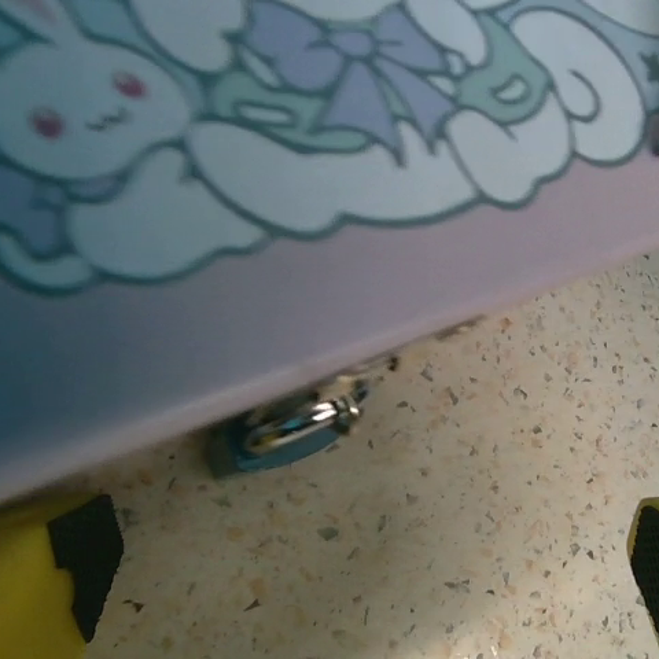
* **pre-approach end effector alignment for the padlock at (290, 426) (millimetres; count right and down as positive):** (-14, -13)
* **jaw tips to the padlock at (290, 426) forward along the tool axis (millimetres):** 11
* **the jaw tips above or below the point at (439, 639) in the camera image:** above
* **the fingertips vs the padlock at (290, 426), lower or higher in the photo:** lower
